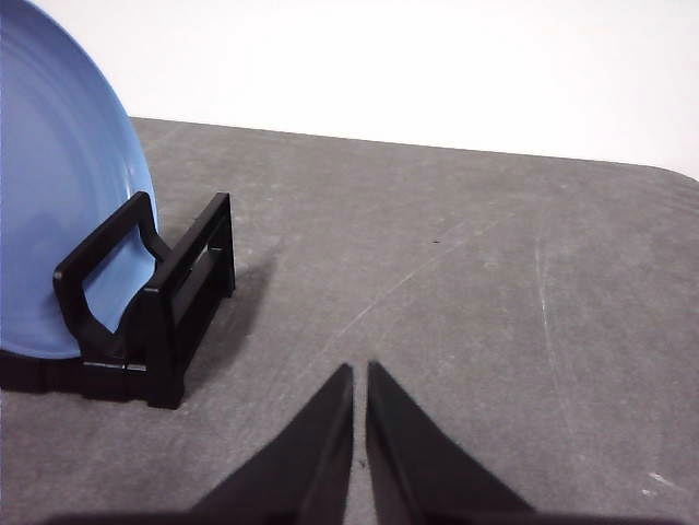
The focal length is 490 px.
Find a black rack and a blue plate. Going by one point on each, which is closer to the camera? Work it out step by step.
Black rack: pixel (139, 361), depth: about 27.0 cm
Blue plate: pixel (73, 163), depth: about 31.6 cm
Compare the depths: 27.0 < 31.6
Closer: black rack
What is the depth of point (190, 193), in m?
0.508
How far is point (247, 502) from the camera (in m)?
0.068
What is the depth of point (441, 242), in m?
0.461
